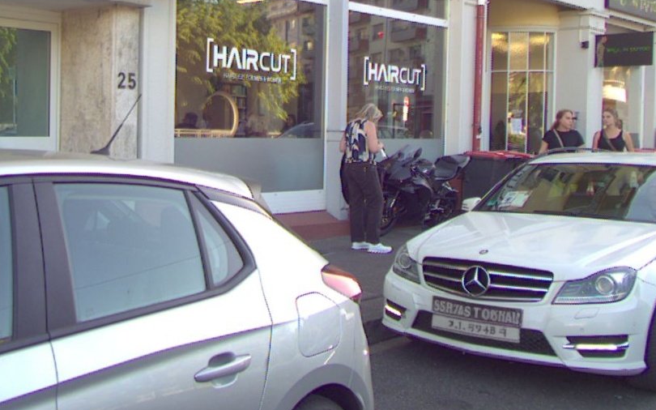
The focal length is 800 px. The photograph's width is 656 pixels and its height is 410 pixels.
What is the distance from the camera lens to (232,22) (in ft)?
52.0

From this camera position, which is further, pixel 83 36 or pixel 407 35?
pixel 407 35

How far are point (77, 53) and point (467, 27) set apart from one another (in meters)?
6.76

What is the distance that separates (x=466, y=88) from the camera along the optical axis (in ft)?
41.8

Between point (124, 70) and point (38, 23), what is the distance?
3.57 feet

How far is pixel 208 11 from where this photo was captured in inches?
604

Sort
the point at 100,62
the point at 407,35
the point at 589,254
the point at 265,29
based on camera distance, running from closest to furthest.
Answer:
the point at 589,254 < the point at 100,62 < the point at 407,35 < the point at 265,29

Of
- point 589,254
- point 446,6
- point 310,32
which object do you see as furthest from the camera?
point 446,6

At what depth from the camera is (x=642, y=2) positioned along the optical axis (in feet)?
58.3

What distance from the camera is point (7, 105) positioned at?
857cm

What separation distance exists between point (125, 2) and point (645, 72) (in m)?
14.9

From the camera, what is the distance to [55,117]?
7856mm

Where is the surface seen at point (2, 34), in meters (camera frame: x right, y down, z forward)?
(-3.68, -1.85, 8.57)

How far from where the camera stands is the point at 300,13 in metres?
10.2

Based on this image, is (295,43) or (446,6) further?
(446,6)

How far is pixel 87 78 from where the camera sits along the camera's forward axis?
7613mm

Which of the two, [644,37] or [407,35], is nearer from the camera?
[407,35]

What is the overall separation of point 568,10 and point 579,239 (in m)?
11.9

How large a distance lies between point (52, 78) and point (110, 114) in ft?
2.73

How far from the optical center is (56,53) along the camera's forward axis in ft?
25.6

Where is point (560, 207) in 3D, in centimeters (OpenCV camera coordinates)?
(166, -1, 649)

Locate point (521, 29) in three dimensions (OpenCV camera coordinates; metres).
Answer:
(3.95, -3.57, 17.86)

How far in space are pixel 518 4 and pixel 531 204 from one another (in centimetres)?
1001
